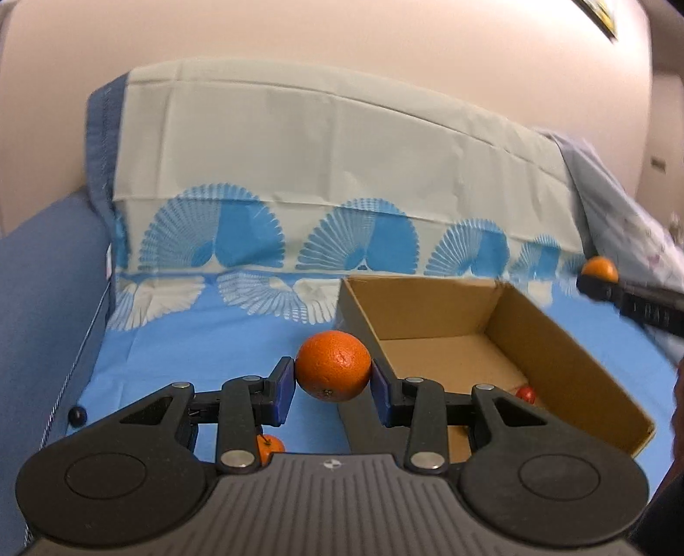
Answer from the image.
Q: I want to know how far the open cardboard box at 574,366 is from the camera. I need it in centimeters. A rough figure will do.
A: Approx. 34 centimeters
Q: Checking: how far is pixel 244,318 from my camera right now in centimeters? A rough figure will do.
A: Approx. 49 centimeters
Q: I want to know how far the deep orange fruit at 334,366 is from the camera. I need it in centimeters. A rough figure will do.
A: Approx. 14 centimeters
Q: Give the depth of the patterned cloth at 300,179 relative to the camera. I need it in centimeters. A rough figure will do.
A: Approx. 57 centimeters
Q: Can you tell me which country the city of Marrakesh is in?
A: Morocco
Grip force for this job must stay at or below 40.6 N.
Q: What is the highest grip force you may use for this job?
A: 40.6 N
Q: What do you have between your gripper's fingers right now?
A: A round orange fruit is held between my gripper's fingers.
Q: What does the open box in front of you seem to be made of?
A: It seems to be made of cardboard.
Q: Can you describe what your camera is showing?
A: My black gripper holds an orange fruit over a sofa covered with a blue and cream shell-patterned cloth, with an open box beside it and another dark gripper holding an orange fruit at the right.
